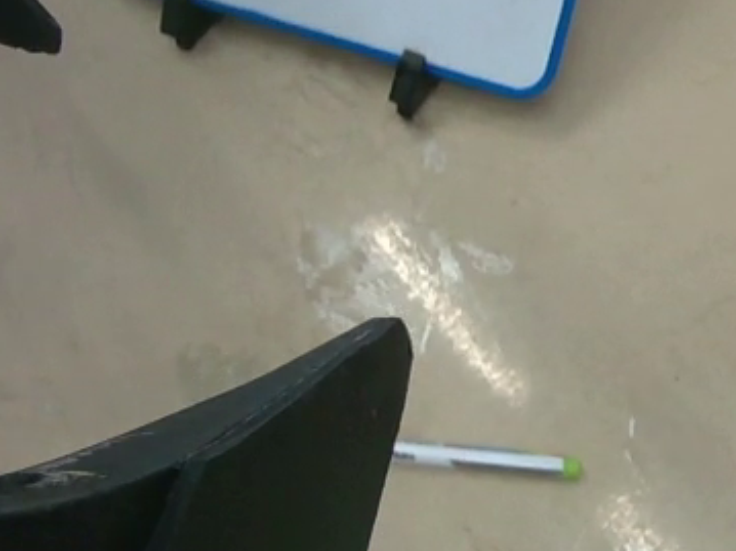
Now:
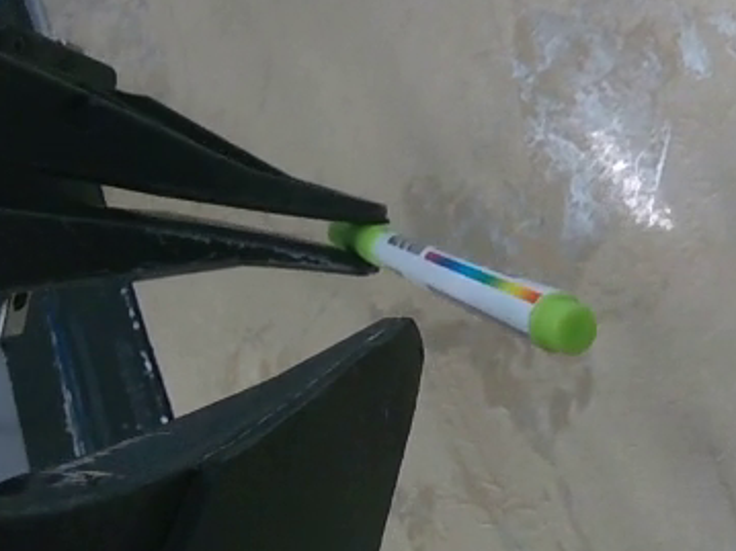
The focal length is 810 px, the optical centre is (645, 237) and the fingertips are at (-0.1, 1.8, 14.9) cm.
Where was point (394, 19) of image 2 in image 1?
[177, 218]
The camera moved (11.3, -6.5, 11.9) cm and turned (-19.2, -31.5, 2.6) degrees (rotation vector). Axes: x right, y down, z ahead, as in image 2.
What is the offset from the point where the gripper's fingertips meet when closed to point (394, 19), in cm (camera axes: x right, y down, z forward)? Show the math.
Match in image 1: (177, 218)
Lens distortion: small
Corrected for the turn = (177, 218) rotated by (19.2, 31.5, -2.6) degrees = (652, -40)
Parallax in x = 652 - 394 = 258 px
Pixels from centre = 652 - 645 = 7 px
Depth = (focal length * move right - pixels from centre * move ahead) / parallax = (810 * 11.3 - 7 * 11.9) / 258 = (9153 - 83.3) / 258 = 9069.7 / 258 = 35.2 cm
Right of the camera ≈ -11.0 cm
Down from the camera ≈ -9.6 cm
From the fingertips = (right, down, depth) - fingertips = (-11.0, -9.6, 35.2) - (-0.1, 1.8, 14.9) = (-10.9, -11.4, 20.3) cm
Is that point where the fingertips would close? no
